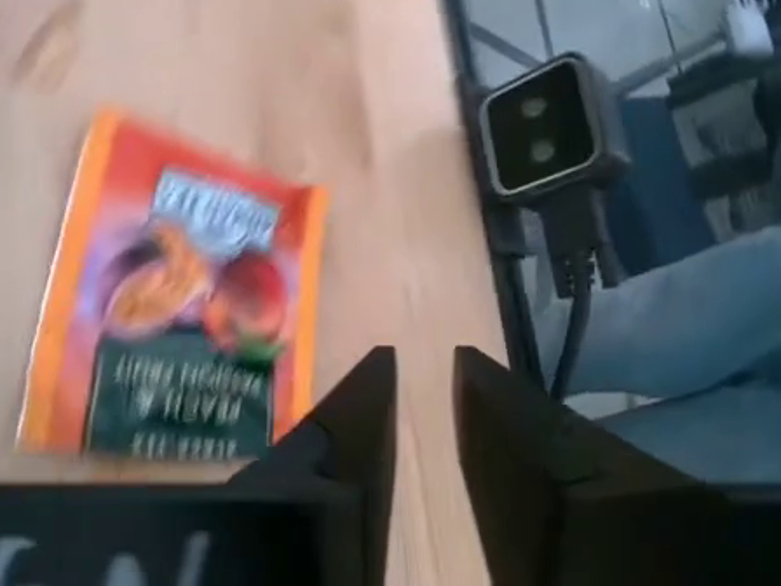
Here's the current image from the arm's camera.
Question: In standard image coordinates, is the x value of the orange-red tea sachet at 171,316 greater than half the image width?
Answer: No

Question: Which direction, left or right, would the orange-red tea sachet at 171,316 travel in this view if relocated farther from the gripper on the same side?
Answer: Left

